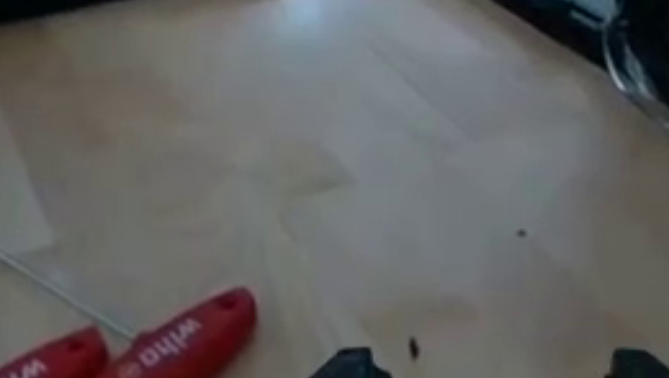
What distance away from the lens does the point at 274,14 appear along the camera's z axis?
529 mm

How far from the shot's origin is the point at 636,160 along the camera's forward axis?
0.387m

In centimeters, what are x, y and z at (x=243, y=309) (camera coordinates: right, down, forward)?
(-3.2, 4.3, 29.7)

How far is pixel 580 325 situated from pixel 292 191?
141 millimetres

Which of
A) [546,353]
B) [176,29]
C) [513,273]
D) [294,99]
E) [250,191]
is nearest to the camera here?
[546,353]

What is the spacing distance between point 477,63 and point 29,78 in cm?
24.4

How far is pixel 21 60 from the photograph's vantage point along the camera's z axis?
486mm

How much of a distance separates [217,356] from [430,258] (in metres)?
0.097

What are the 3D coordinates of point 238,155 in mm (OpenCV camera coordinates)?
(-45, -15, 402)

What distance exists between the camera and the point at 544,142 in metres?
0.402

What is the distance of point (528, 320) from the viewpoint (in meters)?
0.305

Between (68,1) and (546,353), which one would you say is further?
(68,1)

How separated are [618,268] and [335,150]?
14.5cm

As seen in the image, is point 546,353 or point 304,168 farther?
point 304,168

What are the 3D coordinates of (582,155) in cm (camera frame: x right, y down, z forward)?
(11.9, -1.6, 39.3)

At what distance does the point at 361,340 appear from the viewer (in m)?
0.300

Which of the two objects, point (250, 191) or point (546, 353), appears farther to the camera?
point (250, 191)

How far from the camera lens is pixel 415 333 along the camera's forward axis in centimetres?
30.1

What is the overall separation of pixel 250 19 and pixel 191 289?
9.67 inches

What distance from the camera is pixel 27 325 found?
1.027ft

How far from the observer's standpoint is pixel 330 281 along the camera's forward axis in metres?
0.327

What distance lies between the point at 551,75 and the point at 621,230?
13.8cm

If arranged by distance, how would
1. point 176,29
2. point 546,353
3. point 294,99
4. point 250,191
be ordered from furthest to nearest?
point 176,29, point 294,99, point 250,191, point 546,353
